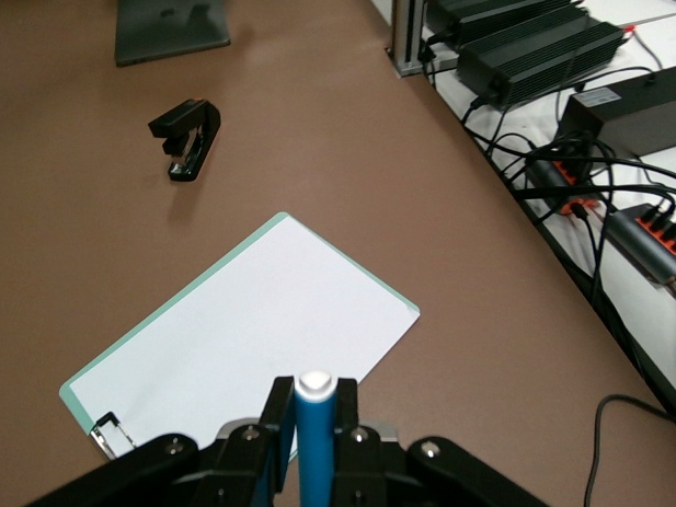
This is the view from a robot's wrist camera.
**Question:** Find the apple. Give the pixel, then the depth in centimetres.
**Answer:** I don't see the apple anywhere in the frame.

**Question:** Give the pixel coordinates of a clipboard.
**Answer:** [255, 326]

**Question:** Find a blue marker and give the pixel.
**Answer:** [313, 440]

